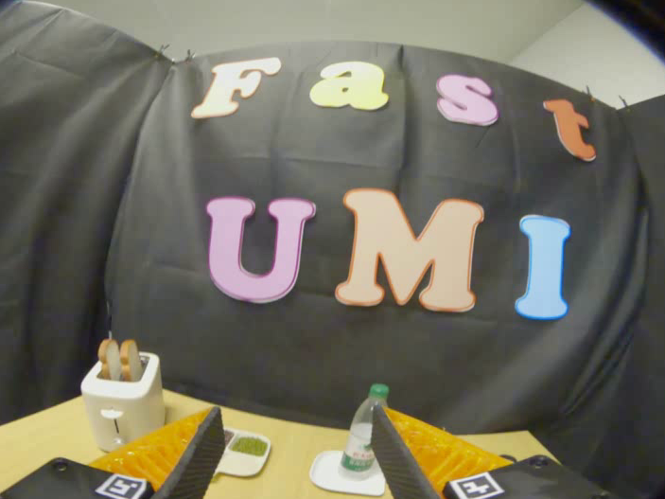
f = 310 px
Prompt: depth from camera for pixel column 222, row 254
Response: 798 mm

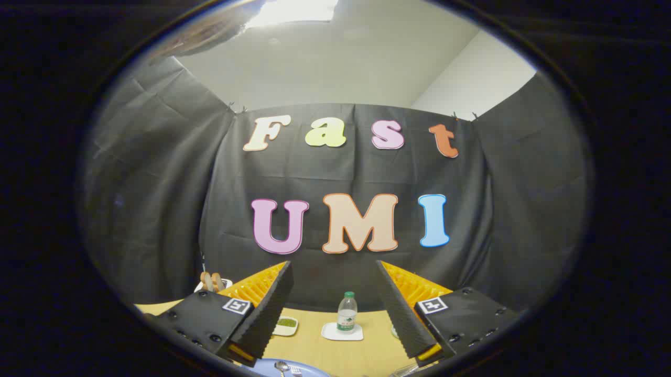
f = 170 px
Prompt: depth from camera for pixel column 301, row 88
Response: 1829 mm

